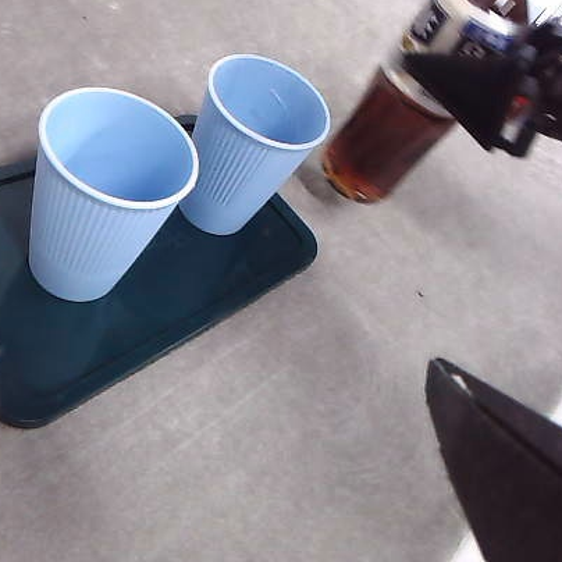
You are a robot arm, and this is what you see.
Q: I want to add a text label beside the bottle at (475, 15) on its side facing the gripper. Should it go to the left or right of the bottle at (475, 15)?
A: left
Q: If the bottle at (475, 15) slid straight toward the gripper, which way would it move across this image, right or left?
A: left
